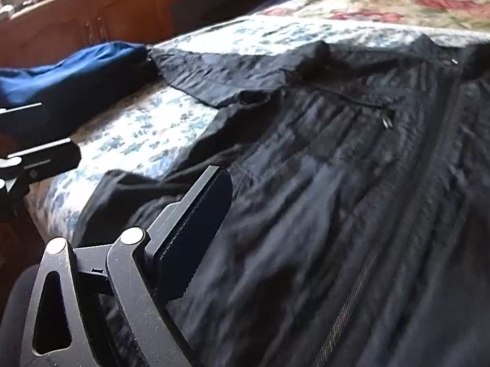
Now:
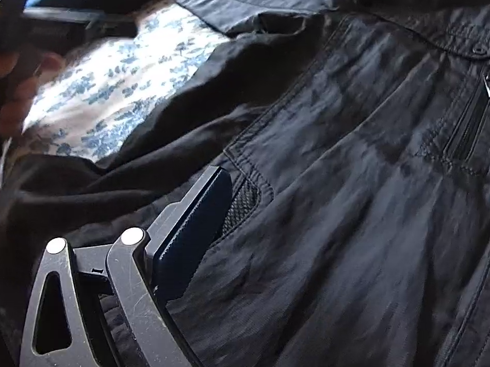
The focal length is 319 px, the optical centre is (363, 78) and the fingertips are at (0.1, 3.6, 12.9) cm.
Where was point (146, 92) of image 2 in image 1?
[168, 145]
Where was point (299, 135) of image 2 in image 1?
[272, 154]
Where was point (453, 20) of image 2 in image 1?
[368, 82]
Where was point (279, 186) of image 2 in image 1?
[264, 177]
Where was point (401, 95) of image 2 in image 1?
[329, 131]
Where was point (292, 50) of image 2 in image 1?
[265, 111]
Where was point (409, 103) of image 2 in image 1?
[335, 135]
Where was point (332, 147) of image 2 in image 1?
[290, 158]
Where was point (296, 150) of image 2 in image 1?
[271, 161]
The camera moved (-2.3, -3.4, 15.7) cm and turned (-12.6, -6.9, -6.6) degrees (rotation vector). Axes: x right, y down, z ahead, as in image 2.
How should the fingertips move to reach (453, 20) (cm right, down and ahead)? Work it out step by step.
Same point in image 1: (368, 82)
Lens distortion: too large to triangulate
Estimated depth ≈ 31.2 cm
Right of the camera ≈ 9.1 cm
Down from the camera ≈ -5.9 cm
From the fingertips = (right, down, depth) − fingertips = (9.1, -5.9, 31.2) − (0.1, 3.6, 12.9) = (9.0, -9.5, 18.3) cm
If I closed now, would that point be between the fingertips? no
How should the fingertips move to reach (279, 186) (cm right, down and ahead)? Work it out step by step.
Same point in image 1: (264, 177)
Lens distortion: small
With the camera's turn undone = (264, 177) rotated by (12.6, 6.9, 6.6) degrees = (302, 93)
Shift in y = 93 − 186 = -93 px
Pixels from centre = 93 − 78 = 15 px
Depth = (focal length × move down − pixels from centre × move ahead) ÷ shift = (319 × (-3.4) − 15 × 15.7) ÷ (-93) = (-1084.6 − 235.5) ÷ (-93) = -1320.1 ÷ (-93) = 14.2 cm
Right of the camera ≈ -4.0 cm
Down from the camera ≈ 5.2 cm
From the fingertips = (right, down, depth) − fingertips = (-4.0, 5.2, 14.2) − (0.1, 3.6, 12.9) = (-4.1, 1.6, 1.3) cm
If I closed now, would that point be between the fingertips? no
